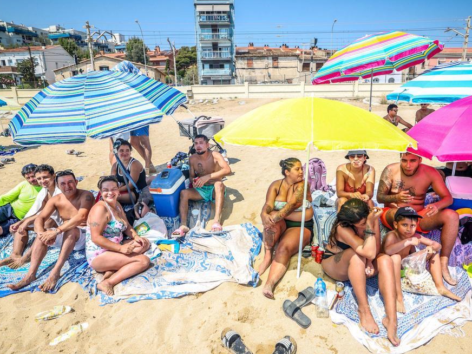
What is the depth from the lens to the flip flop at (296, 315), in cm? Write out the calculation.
Edges: (283, 303), (310, 325)
Actual span across the line of sight ≈ 33.7 cm
Apparent span = √((310 - 283)² + (325 - 303)²) = 35 px
Focal length ≈ 290 px
Distance from the camera = focal length · actual span / apparent span = 290 · 33.7 / 35 = 279.2 cm
